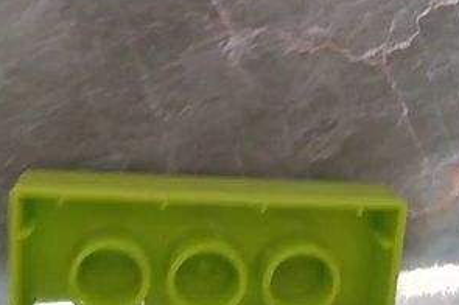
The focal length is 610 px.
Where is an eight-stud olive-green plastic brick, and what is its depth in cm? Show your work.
Pixel: (143, 273)
Edge pixels: (11, 271), (396, 274)
Apparent size = sqrt((396 - 11)^2 + (274 - 271)^2) = 385 px
Actual size: about 6.3 cm
Distance = focal length * actual size / apparent size = 610 * 6.3 / 385 = 10.0 cm
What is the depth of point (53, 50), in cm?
10.5
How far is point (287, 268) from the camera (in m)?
0.105
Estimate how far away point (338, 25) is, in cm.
10.9
